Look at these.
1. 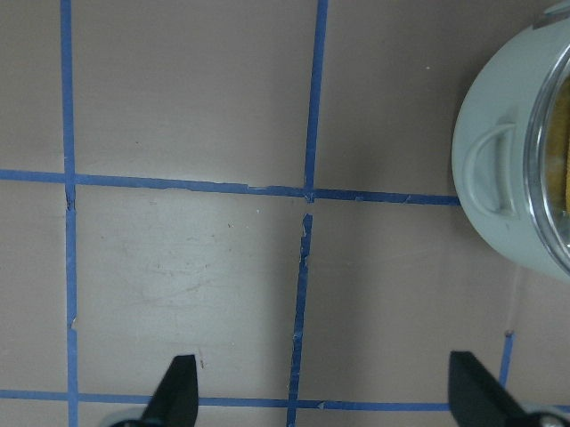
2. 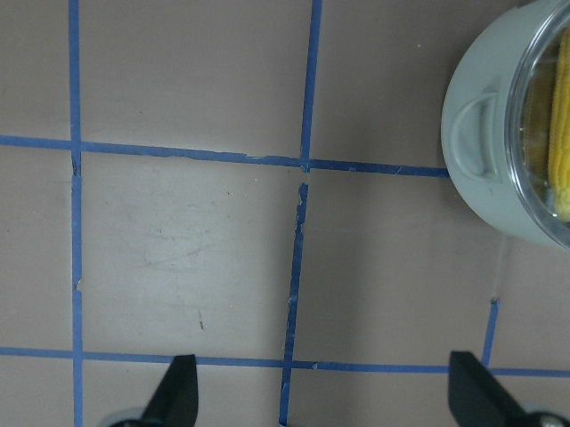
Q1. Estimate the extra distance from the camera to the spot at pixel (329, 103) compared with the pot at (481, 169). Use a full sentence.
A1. Measured from the camera, the spot at pixel (329, 103) sits behind the pot at (481, 169) by 8.9 cm.

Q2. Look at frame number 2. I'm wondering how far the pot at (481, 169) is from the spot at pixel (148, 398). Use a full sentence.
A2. Between the spot at pixel (148, 398) and the pot at (481, 169), the distance is 43.7 cm.

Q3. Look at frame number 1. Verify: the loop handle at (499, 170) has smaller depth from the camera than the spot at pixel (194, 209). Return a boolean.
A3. True

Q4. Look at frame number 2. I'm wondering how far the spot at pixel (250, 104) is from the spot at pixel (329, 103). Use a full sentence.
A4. distance from the spot at pixel (329, 103) to the spot at pixel (250, 104) is roughly 8.3 cm

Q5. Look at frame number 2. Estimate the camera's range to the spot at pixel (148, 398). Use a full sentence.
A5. From the lens, the spot at pixel (148, 398) is about 48.7 cm away.

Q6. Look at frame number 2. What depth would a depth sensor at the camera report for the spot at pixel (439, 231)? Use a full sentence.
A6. Judging by eye, the spot at pixel (439, 231) is 46.7 cm from the camera.

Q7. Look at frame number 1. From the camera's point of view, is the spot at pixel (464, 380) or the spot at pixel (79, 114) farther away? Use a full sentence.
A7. For the spot at pixel (79, 114) versus the spot at pixel (464, 380), the deeper object is the spot at pixel (79, 114).

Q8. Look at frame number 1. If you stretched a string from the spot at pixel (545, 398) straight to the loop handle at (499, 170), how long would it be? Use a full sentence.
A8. The segment joining the spot at pixel (545, 398) and the loop handle at (499, 170) has a length of 33.1 cm.

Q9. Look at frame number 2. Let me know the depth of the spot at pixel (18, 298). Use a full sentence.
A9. The range from the camera to the spot at pixel (18, 298) is 45.5 cm.

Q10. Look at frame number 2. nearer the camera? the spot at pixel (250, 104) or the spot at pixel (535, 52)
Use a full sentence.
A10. Looking at the spot at pixel (250, 104) and the spot at pixel (535, 52), the camera sits closer to the spot at pixel (535, 52).

